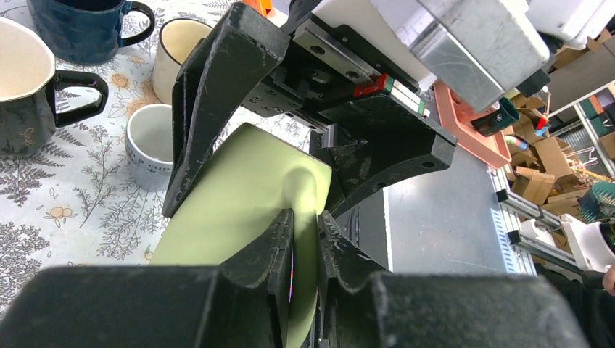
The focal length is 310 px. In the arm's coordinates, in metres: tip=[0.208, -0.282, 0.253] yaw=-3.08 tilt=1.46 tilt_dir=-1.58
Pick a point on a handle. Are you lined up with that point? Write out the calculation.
Handle: pixel (308, 239)
Where the gripper would land if lowered vertically: (304, 216)
Offset right in the image ≈ -0.003 m
Offset up in the image ≈ -0.017 m
Image right, in the arm's axes = (cos(yaw), sin(yaw)) = (cos(-3.08), sin(-3.08)) = (-0.998, -0.062)
Image up, in the arm's axes = (-sin(yaw), cos(yaw)) = (0.062, -0.998)
Move = offset right × image right + offset up × image up = -0.003 × (-0.998, -0.062) + (-0.017) × (0.062, -0.998) = (0.002, 0.017) m
New position = tip + move = (0.208, -0.282) + (0.002, 0.017) = (0.210, -0.265) m
Length of the move = √(0.002² + 0.017²) = 0.017 m
Lined up (within 0.02 m)? 0.017 < 0.02, so yes
